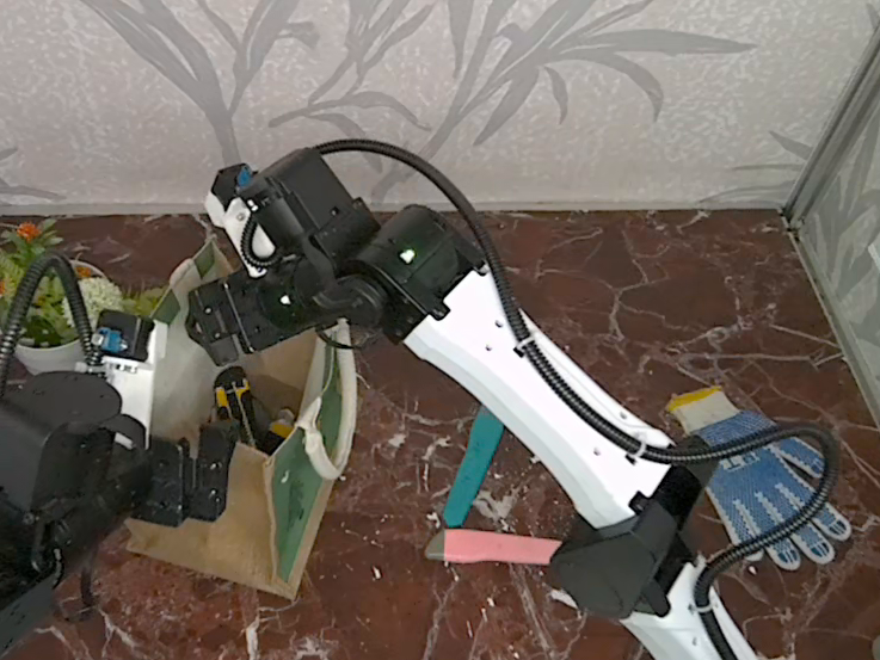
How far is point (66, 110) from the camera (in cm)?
114.1
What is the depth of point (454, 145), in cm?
119.0
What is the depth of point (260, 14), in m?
1.047
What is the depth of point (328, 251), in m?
0.602
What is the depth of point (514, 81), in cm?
112.1
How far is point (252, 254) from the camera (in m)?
0.695
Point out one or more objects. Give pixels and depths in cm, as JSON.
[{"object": "yellow black utility knife", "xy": [233, 389], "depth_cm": 99.0}]
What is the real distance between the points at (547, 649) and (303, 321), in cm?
43.7
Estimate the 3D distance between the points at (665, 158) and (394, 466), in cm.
59.3
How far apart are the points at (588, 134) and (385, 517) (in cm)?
58.9
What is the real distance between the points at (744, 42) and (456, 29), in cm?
35.3
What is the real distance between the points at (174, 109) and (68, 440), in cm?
73.5
